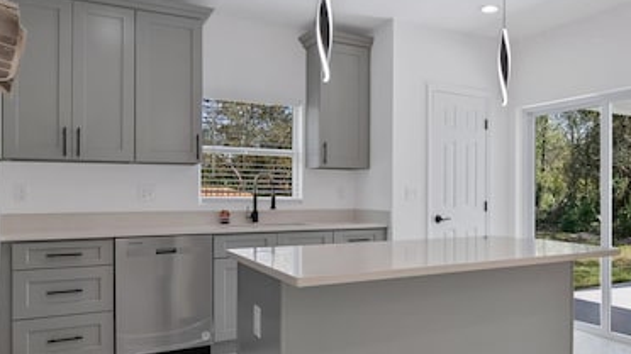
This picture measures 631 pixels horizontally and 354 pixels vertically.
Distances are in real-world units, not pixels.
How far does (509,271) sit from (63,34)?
3290 mm

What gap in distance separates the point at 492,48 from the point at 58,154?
3708mm

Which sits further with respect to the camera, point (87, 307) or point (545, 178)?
point (545, 178)

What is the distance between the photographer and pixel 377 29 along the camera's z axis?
192 inches

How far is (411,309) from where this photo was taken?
2.23m

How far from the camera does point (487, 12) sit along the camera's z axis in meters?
4.35

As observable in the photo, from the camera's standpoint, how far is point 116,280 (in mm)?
3790

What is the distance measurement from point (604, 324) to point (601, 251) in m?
2.19

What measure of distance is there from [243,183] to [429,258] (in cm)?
288

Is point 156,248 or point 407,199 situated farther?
point 407,199

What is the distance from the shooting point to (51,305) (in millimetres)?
3655

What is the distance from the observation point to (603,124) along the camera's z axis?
4204 mm

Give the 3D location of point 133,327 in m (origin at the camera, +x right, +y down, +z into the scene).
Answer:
(-1.18, 1.01, 3.82)

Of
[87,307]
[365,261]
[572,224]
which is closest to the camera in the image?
[365,261]

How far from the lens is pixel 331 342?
207 cm

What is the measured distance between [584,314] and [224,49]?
3.80 metres

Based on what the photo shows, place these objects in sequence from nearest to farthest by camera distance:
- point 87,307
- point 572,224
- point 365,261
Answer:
1. point 365,261
2. point 87,307
3. point 572,224

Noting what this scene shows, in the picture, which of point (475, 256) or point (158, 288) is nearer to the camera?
point (475, 256)

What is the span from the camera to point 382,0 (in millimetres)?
4201

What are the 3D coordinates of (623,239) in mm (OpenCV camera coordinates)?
(2470, 501, 4063)

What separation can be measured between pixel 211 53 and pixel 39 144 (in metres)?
1.46

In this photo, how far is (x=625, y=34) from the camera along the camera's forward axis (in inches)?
155

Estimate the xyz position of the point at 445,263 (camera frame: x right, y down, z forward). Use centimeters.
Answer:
(49, 33, 201)
